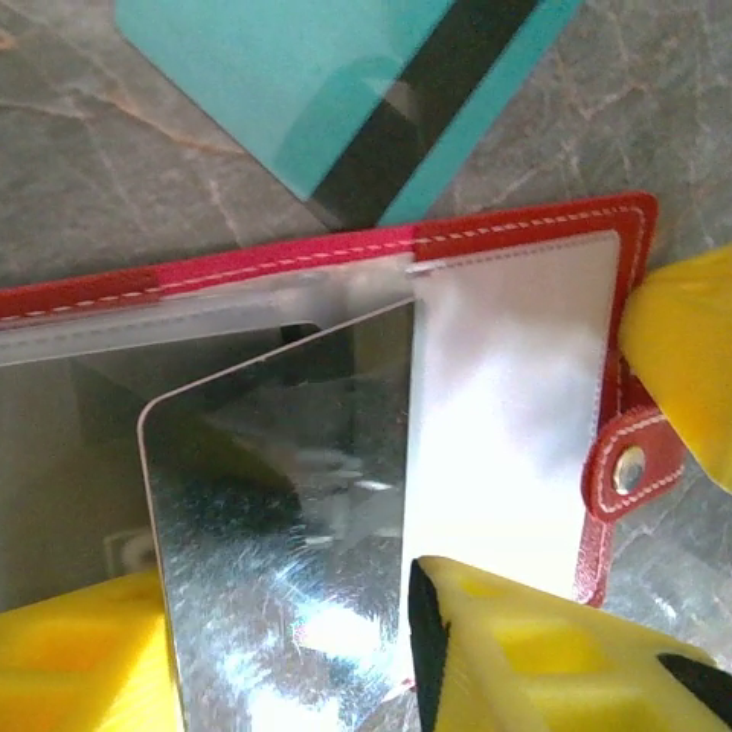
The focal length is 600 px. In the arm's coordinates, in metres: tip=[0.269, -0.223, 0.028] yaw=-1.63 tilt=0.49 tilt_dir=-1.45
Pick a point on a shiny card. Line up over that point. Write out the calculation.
Shiny card: at (284, 565)
Where the gripper would land: (299, 589)
Offset right in the picture: about -0.005 m
Offset up in the picture: about 0.009 m
Picture right, in the arm's axes = (cos(yaw), sin(yaw)) = (cos(-1.63), sin(-1.63)) = (-0.059, -0.998)
Picture up, in the arm's axes = (-sin(yaw), cos(yaw)) = (0.998, -0.059)
Move = offset right * picture right + offset up * picture up = -0.005 * (-0.059, -0.998) + 0.009 * (0.998, -0.059) = (0.009, 0.004) m
New position = tip + move = (0.269, -0.223) + (0.009, 0.004) = (0.278, -0.219) m
Length of the move = sqrt(0.009^2 + 0.004^2) = 0.010 m
Lined up to begin with (within 0.02 m)? 0.010 < 0.02, so yes
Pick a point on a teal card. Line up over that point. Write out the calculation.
Teal card: at (269, 77)
Where the gripper would land: (299, 589)
Offset right in the picture: about 0.004 m
Offset up in the picture: about 0.073 m
Picture right, in the arm's axes = (cos(yaw), sin(yaw)) = (cos(-1.63), sin(-1.63)) = (-0.059, -0.998)
Picture up, in the arm's axes = (-sin(yaw), cos(yaw)) = (0.998, -0.059)
Move = offset right * picture right + offset up * picture up = 0.004 * (-0.059, -0.998) + 0.073 * (0.998, -0.059) = (0.073, -0.008) m
New position = tip + move = (0.269, -0.223) + (0.073, -0.008) = (0.342, -0.231) m
Length of the move = sqrt(0.073^2 + (-0.008)^2) = 0.073 m
Lined up to begin with (within 0.02 m)? 0.073 >= 0.02, so no
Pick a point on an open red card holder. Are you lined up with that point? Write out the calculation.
Open red card holder: at (40, 298)
Where the gripper would land: (299, 589)
Offset right in the picture: about -0.030 m
Offset up in the picture: about 0.046 m
Picture right, in the arm's axes = (cos(yaw), sin(yaw)) = (cos(-1.63), sin(-1.63)) = (-0.059, -0.998)
Picture up, in the arm's axes = (-sin(yaw), cos(yaw)) = (0.998, -0.059)
Move = offset right * picture right + offset up * picture up = -0.030 * (-0.059, -0.998) + 0.046 * (0.998, -0.059) = (0.048, 0.027) m
New position = tip + move = (0.269, -0.223) + (0.048, 0.027) = (0.317, -0.196) m
Length of the move = sqrt(0.048^2 + 0.027^2) = 0.055 m
Lined up (within 0.02 m)? 0.055 >= 0.02, so no
